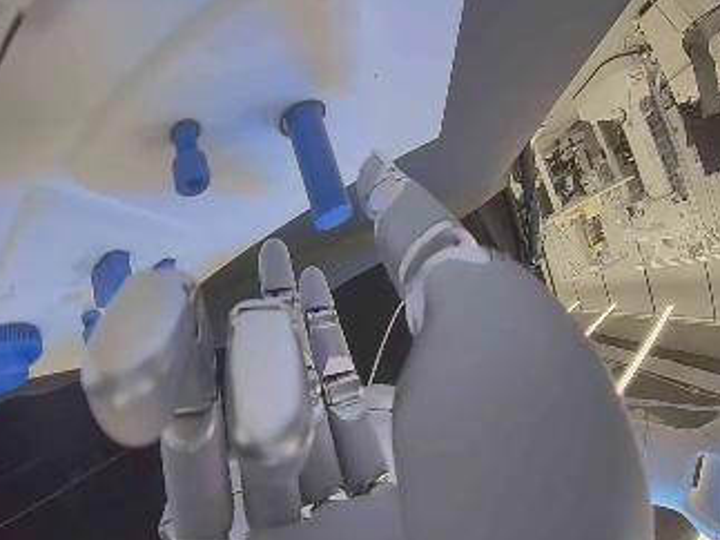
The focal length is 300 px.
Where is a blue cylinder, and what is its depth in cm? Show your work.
Location: (304, 123)
Edge pixels: (298, 102), (332, 228)
Size in the image = √((332 - 298)² + (228 - 102)²) = 131 px
True size ≈ 4.7 cm
Distance from the camera = focal length × true size / size in the image = 300 × 4.7 / 131 = 10.8 cm
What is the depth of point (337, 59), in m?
0.10
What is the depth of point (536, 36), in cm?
14.9
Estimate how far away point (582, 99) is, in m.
2.13
